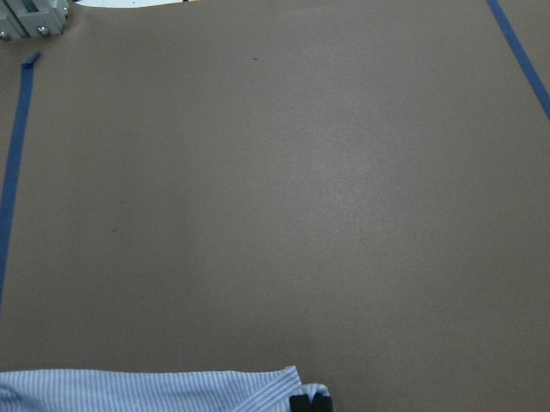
From the viewpoint of this photo, point (x=135, y=189) is 277 mm away.
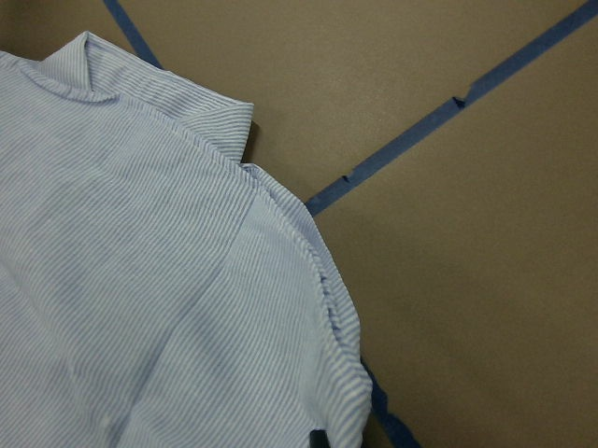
From the viewpoint of this photo, point (x=183, y=56) is 296 mm away.
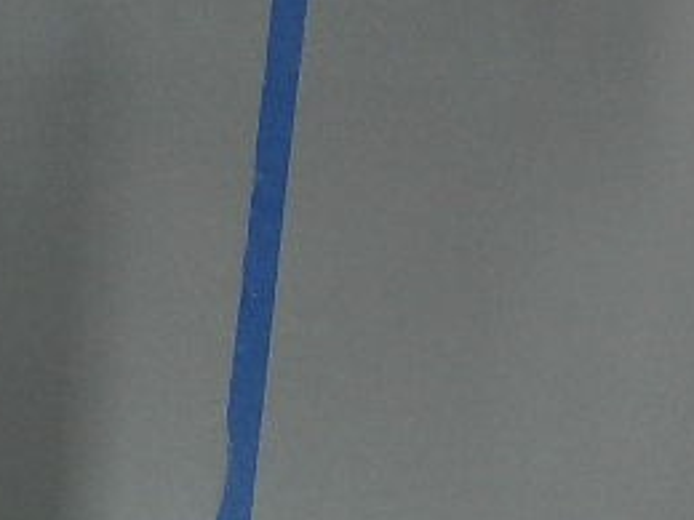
From the viewpoint of this photo, point (x=236, y=417) is 347 mm away.
